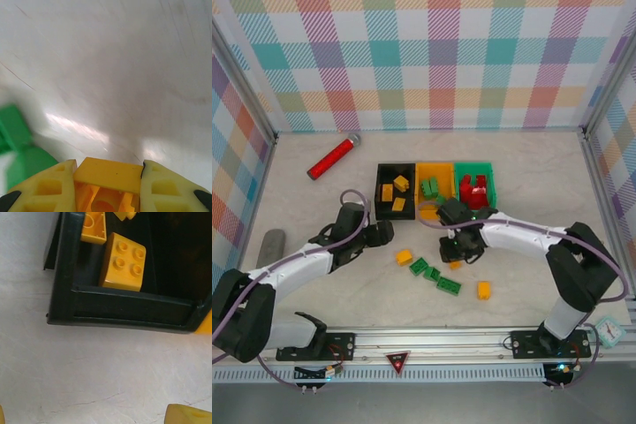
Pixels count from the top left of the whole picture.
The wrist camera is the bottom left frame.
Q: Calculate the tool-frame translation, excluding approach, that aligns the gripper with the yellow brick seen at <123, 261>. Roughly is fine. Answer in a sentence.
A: The in-plane displacement between the gripper axis and the yellow brick seen at <123, 261> amounts to 32 millimetres right and 56 millimetres up.
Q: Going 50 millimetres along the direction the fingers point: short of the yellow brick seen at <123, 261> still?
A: yep
